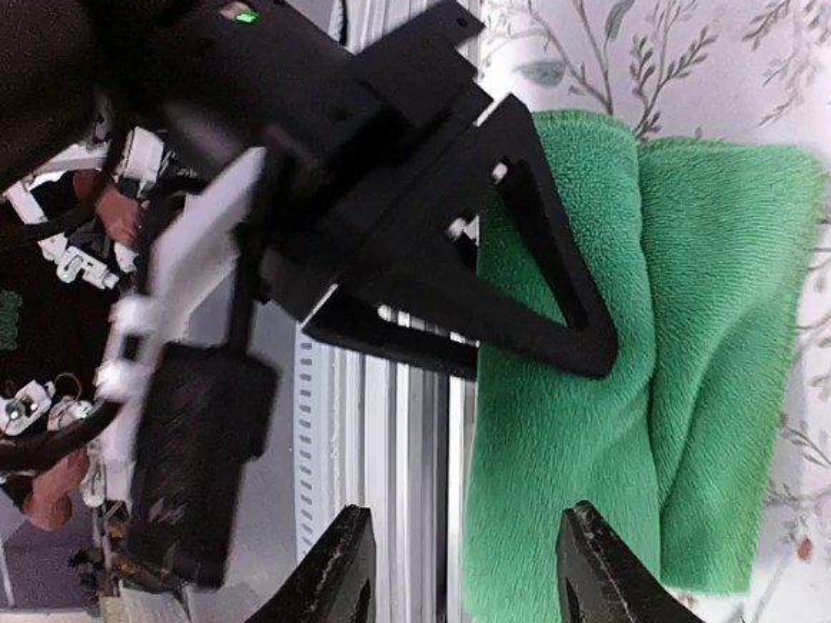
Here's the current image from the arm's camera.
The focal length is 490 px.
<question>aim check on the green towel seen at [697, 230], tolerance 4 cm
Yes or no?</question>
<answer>No</answer>
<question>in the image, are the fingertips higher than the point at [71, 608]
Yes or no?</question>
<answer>Yes</answer>
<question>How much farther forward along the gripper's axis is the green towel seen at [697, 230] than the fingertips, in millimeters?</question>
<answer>65 mm</answer>
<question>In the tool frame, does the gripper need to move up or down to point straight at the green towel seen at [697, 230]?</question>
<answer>Up</answer>
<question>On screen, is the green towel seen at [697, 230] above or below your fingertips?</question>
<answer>Above</answer>
